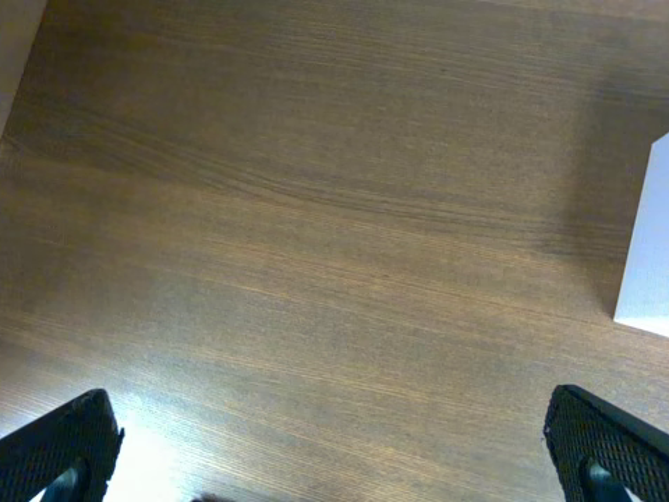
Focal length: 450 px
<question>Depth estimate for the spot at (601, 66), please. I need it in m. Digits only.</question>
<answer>0.481</answer>
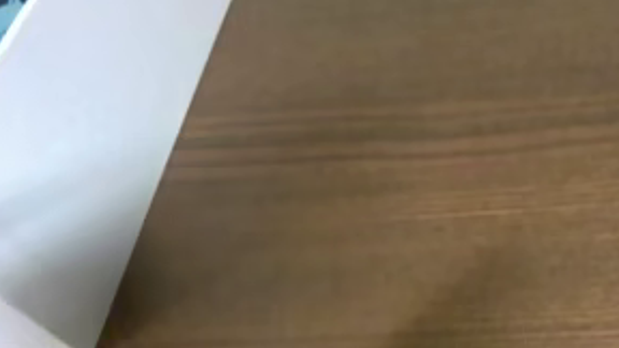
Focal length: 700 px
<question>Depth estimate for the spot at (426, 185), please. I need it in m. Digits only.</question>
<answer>0.261</answer>
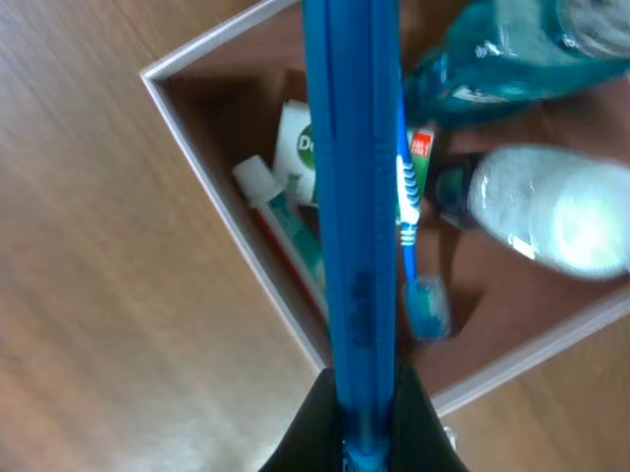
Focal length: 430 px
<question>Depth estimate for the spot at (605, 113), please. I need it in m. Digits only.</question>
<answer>0.255</answer>
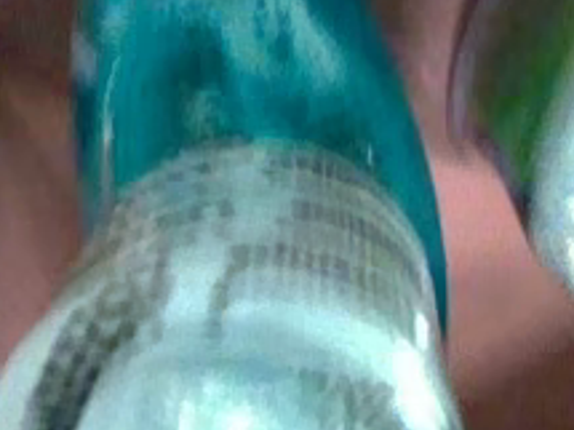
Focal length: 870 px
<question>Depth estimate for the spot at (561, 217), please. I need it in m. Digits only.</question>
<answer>0.121</answer>
